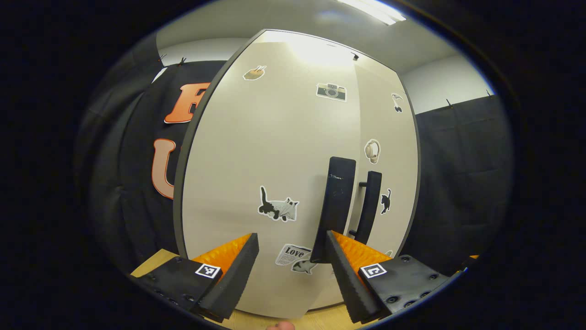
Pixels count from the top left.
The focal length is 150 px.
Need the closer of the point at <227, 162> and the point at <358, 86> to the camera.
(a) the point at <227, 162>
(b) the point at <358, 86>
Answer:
(a) the point at <227, 162>
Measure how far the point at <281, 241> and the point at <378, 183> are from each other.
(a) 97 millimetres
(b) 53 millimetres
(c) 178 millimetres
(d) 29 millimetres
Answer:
(c) 178 millimetres
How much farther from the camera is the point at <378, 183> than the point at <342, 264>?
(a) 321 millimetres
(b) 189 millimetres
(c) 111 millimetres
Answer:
(c) 111 millimetres
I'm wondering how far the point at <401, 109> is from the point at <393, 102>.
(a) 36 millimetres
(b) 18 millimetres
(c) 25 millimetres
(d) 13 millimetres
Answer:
(a) 36 millimetres
